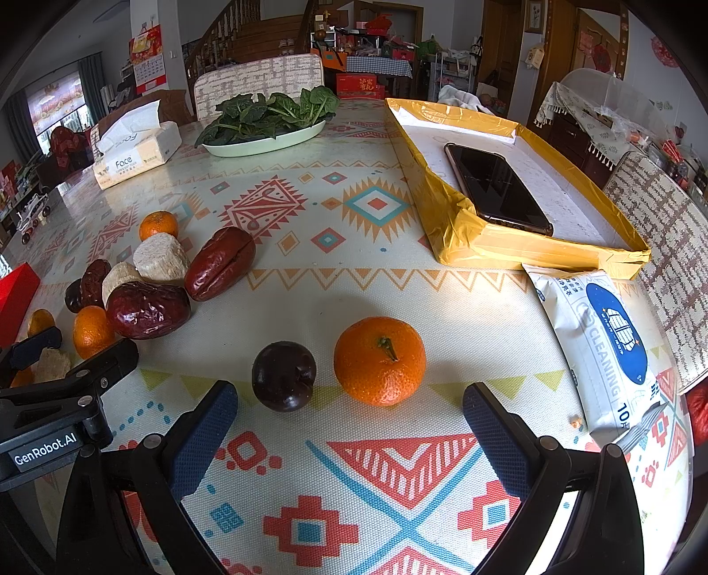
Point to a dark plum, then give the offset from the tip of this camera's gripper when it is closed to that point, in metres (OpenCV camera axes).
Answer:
(284, 375), offset (-0.026, -0.010, -0.031)

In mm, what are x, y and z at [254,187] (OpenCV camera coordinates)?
(-86, -107, 220)

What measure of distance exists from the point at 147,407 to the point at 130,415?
0.014m

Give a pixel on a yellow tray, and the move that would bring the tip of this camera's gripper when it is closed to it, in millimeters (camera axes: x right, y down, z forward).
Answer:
[455,220], offset (54, -80, 0)

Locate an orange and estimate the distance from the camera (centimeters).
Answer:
[380,359], 9.2 centimeters

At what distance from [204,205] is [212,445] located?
20.6 centimetres

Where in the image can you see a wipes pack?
(602, 345)

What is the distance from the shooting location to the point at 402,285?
150mm

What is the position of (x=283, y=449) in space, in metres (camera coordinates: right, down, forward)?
(-0.027, 0.059, 0.099)

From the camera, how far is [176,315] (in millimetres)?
122

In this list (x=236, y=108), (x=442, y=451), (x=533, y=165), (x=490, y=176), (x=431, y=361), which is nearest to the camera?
(x=442, y=451)

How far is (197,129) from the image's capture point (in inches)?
15.49

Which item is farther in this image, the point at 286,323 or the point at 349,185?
the point at 349,185

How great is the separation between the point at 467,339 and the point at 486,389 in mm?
38

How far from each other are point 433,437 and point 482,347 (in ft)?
0.174

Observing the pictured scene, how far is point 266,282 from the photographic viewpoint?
15.2 cm

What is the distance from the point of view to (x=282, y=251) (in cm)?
16.8

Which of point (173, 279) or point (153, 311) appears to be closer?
point (153, 311)

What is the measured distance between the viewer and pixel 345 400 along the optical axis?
0.369 feet

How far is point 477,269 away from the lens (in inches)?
6.25

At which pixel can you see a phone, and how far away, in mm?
(495,188), 200 mm

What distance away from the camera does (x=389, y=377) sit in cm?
9.1
